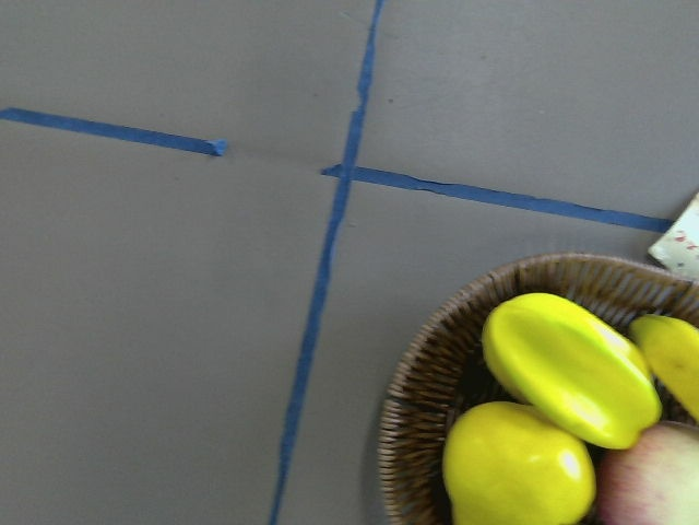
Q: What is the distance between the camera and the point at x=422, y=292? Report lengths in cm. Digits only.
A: 34.7
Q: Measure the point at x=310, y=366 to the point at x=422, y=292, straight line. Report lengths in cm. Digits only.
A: 9.1
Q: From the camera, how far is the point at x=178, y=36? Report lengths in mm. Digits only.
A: 378
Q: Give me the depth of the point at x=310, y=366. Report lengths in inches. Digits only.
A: 13.5
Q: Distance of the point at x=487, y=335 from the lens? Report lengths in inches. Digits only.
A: 11.7
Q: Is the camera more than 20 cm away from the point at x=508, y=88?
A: yes
